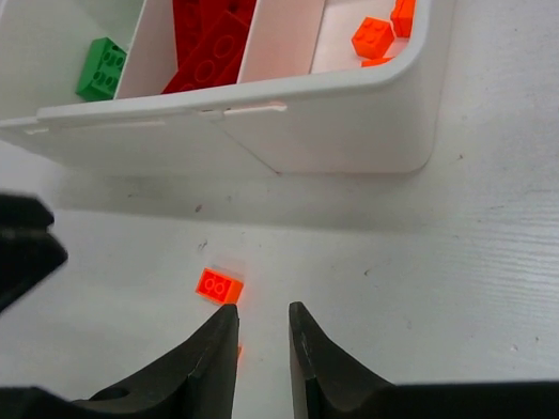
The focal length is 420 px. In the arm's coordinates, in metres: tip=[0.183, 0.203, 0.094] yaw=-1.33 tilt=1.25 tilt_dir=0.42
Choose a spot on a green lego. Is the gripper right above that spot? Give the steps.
Green lego: pixel (106, 59)
Spot straight below the gripper: (341, 339)
Offset right in the picture ~ -0.154 m
Offset up in the picture ~ 0.212 m
Picture right, in the arm's axes = (cos(yaw), sin(yaw)) = (cos(-1.33), sin(-1.33)) = (0.238, -0.971)
Picture up, in the arm's axes = (-sin(yaw), cos(yaw)) = (0.971, 0.238)
Move = offset right * picture right + offset up * picture up = -0.154 * (0.238, -0.971) + 0.212 * (0.971, 0.238) = (0.169, 0.200) m
New position = tip + move = (0.183, 0.203) + (0.169, 0.200) = (0.352, 0.403) m
Distance to move = sqrt(0.169**2 + 0.200**2) = 0.262 m
Lined up (within 0.02 m)? 0.262 >= 0.02, so no
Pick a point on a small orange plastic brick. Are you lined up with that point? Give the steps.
Small orange plastic brick: pixel (374, 35)
Spot straight below the gripper: (341, 339)
Offset right in the picture ~ 0.038 m
Offset up in the picture ~ 0.154 m
Picture right, in the arm's axes = (cos(yaw), sin(yaw)) = (cos(-1.33), sin(-1.33)) = (0.238, -0.971)
Picture up, in the arm's axes = (-sin(yaw), cos(yaw)) = (0.971, 0.238)
Move = offset right * picture right + offset up * picture up = 0.038 * (0.238, -0.971) + 0.154 * (0.971, 0.238) = (0.159, 0.000) m
New position = tip + move = (0.183, 0.203) + (0.159, 0.000) = (0.342, 0.203) m
Distance to move = sqrt(0.159**2 + 0.000**2) = 0.159 m
Lined up (within 0.02 m)? 0.159 >= 0.02, so no
